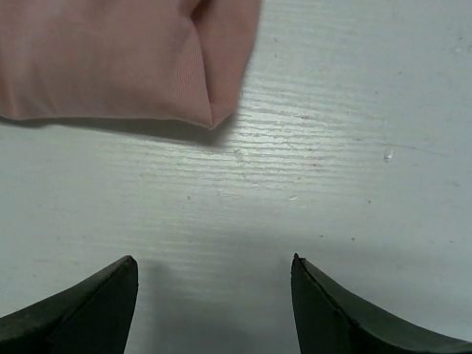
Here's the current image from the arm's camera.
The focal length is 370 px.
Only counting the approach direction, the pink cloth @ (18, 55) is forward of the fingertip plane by 0.053 m.
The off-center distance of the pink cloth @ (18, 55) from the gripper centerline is 0.072 m to the left.
